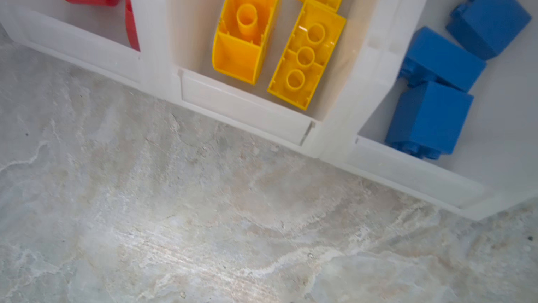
the yellow lego located at 318,29 aperture needed = 32 mm
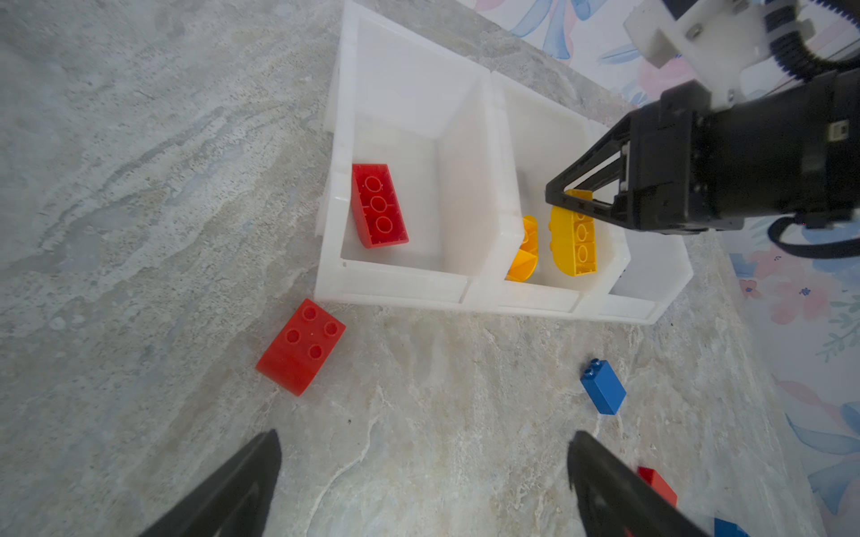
the red lego located at 297,353 aperture needed = 30 mm
